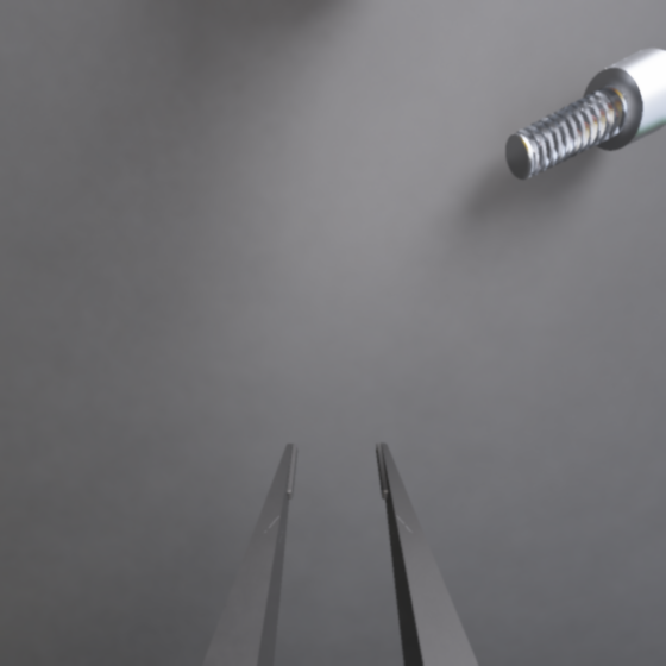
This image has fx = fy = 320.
How far do the fingertips need to slide left or right to match up with the bolt at (597, 115) in centimeters? A rough figure will do. right: 10 centimetres
how much to nudge the hand left or right for pixel (246, 438)
(in centimeters) A rough figure will do. left: 6 centimetres
I need the distance from the fingertips to pixel (290, 95). (in centimeters) A rough figure will do. about 16 centimetres
remaining TCP advance to the bolt at (597, 115) in centimeters? A rough figure will do. about 6 centimetres
Compute the lateral displacement of pixel (421, 69) from the center of the fingertips. (in centimeters) A rough figure will do. right: 4 centimetres
